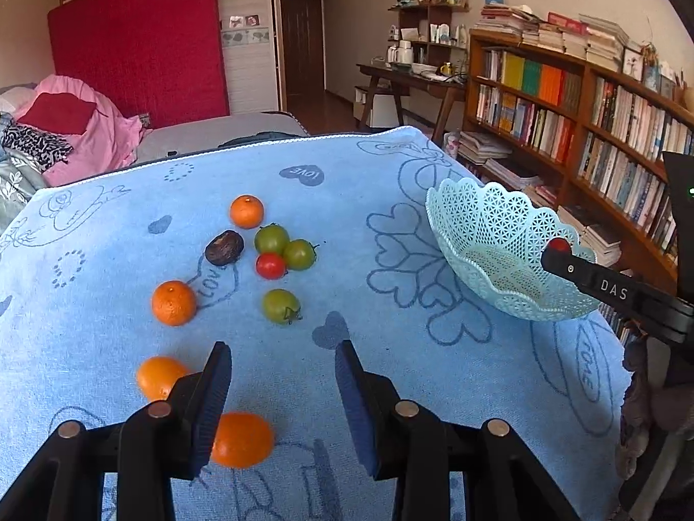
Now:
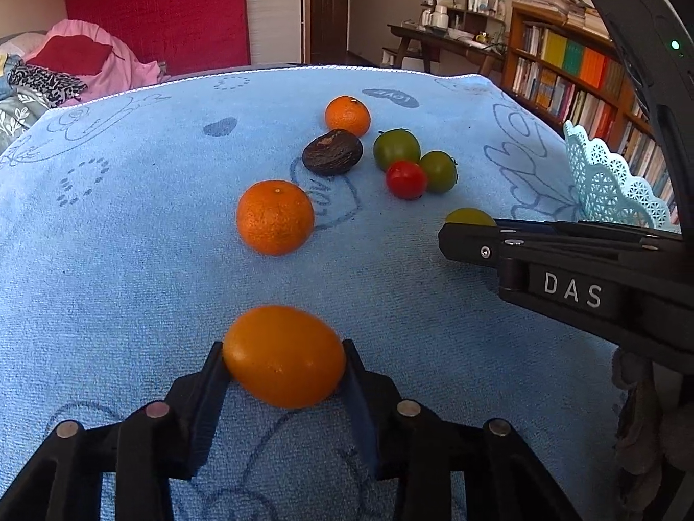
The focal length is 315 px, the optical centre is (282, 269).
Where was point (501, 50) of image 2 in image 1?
[463, 79]
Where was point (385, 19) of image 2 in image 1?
[358, 57]
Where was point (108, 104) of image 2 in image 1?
[85, 192]
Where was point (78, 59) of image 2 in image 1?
[65, 118]
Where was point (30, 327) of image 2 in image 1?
[41, 367]
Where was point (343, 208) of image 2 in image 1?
[225, 290]
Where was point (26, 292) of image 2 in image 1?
[37, 346]
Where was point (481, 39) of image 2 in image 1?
[445, 70]
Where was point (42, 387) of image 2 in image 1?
[49, 399]
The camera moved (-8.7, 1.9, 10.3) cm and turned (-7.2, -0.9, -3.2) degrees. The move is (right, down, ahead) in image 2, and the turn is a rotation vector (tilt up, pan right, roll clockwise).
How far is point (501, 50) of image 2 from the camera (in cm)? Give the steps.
Same point in image 1: (463, 79)
Lens distortion: too large to triangulate
Estimated depth ≈ 116.4 cm
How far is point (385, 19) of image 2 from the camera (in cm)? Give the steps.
Same point in image 1: (358, 57)
Lens distortion: too large to triangulate
Estimated depth ≈ 281.8 cm
